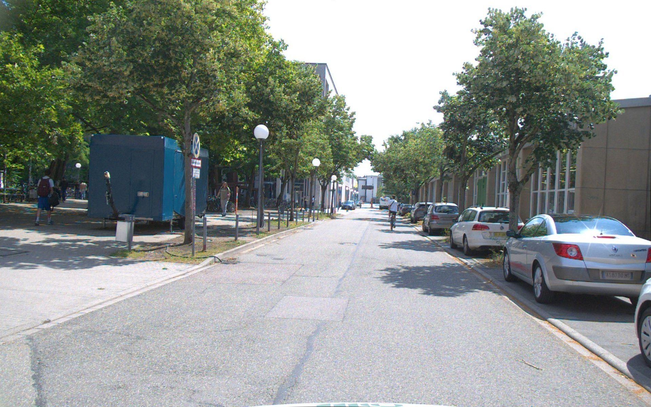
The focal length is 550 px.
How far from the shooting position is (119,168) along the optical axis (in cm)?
1762

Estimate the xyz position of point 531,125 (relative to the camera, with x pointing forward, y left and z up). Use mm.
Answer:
(13624, -4989, 1776)

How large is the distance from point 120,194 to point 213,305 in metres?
10.9

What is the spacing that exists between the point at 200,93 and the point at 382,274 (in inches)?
283

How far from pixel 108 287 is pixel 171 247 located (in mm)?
5465

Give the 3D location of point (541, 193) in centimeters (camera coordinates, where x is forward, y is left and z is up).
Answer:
(2396, -920, 27)

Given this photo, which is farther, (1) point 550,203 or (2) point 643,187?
(1) point 550,203

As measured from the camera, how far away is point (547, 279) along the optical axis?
8.46m

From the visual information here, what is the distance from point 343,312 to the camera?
791 centimetres

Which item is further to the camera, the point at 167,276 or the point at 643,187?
the point at 643,187

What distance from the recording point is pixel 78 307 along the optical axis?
7.51 meters

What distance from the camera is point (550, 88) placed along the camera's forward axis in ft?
42.5

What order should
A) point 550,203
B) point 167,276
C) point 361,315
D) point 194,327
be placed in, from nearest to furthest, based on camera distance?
point 194,327 → point 361,315 → point 167,276 → point 550,203

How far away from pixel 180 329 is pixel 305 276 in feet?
16.9

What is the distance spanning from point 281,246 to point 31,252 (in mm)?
7914

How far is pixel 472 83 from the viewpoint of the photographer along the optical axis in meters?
14.1

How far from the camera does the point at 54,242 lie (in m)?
14.2

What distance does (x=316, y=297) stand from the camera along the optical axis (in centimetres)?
911

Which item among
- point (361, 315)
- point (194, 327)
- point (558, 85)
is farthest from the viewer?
point (558, 85)

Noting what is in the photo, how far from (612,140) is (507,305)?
11.2 metres

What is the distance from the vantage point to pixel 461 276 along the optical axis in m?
12.2

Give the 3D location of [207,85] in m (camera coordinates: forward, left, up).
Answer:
(13.98, 3.15, 2.79)
